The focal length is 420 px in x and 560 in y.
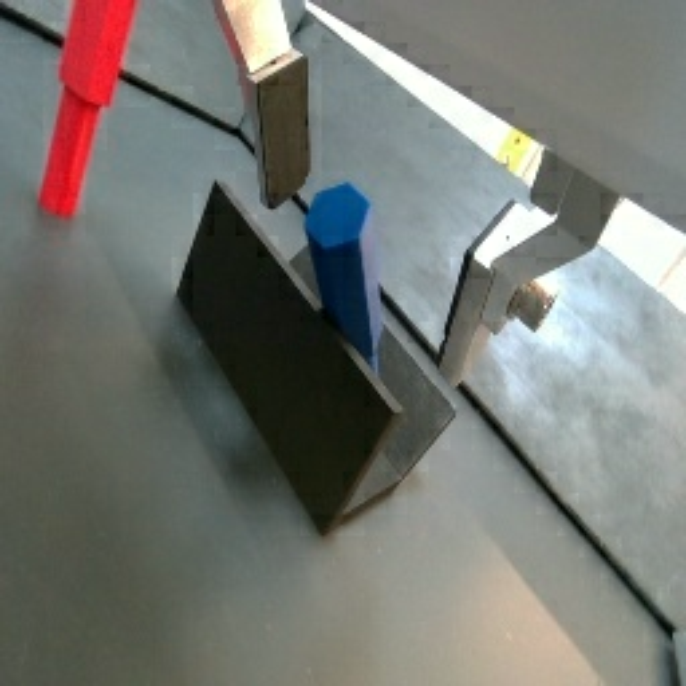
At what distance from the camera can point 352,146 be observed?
494 millimetres

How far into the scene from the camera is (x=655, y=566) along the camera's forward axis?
0.295 metres

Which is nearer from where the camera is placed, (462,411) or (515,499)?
(515,499)

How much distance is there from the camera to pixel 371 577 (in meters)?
0.159

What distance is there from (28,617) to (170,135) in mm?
349

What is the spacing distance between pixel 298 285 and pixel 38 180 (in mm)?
146

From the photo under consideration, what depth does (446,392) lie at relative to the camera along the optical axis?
34.7 centimetres

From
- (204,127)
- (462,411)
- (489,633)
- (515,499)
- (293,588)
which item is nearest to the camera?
(293,588)

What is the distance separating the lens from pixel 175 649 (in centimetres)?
10.5

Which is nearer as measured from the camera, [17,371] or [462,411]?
[17,371]

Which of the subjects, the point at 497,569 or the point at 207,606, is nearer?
the point at 207,606

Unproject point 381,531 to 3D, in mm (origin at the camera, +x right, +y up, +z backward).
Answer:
(20, -60, -182)

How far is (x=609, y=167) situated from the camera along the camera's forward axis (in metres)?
0.060

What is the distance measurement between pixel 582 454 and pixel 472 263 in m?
0.293

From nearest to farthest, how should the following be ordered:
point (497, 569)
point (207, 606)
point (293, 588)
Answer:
point (207, 606) → point (293, 588) → point (497, 569)

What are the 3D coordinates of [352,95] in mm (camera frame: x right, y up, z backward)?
(22, 238, -529)

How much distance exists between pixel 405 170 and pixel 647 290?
252 mm

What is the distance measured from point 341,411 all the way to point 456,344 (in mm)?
53

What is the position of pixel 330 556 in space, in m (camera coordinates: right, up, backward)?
(-0.001, -0.058, -0.155)

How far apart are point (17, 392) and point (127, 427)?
32mm

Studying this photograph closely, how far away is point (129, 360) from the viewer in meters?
0.162

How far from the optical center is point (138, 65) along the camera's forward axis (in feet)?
1.343

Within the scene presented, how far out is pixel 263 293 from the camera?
17.6cm
